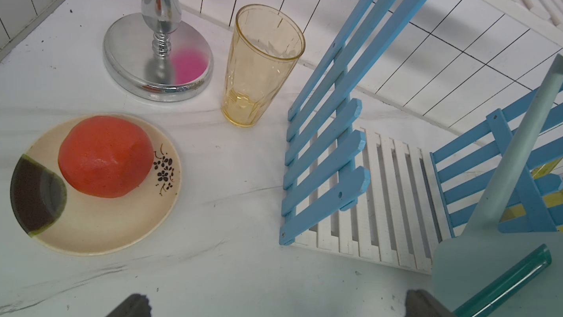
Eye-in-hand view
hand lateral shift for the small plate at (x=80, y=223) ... 183 mm to the left
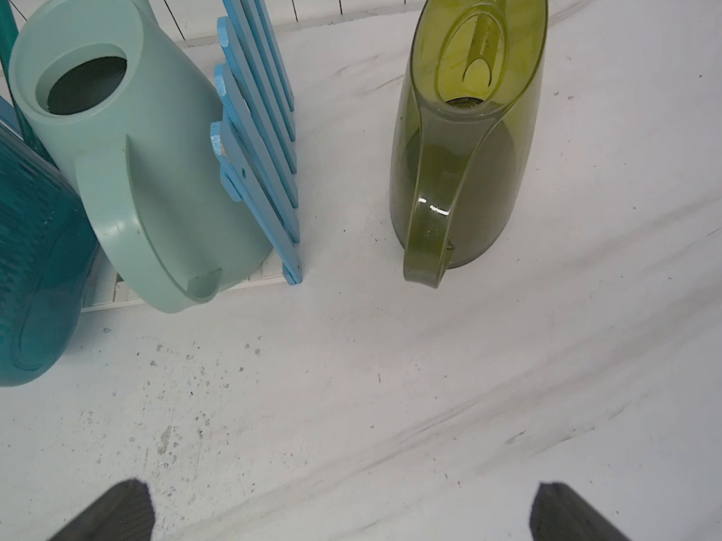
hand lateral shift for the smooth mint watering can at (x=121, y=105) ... 119 mm to the left
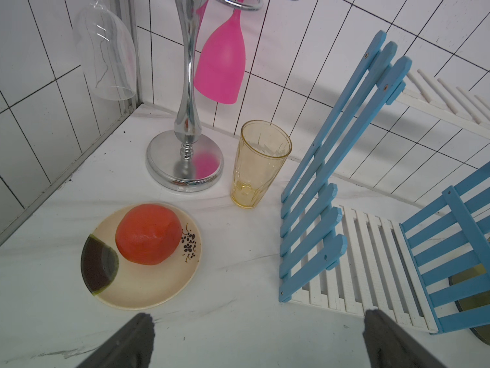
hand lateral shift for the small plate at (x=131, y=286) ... 154 mm to the left
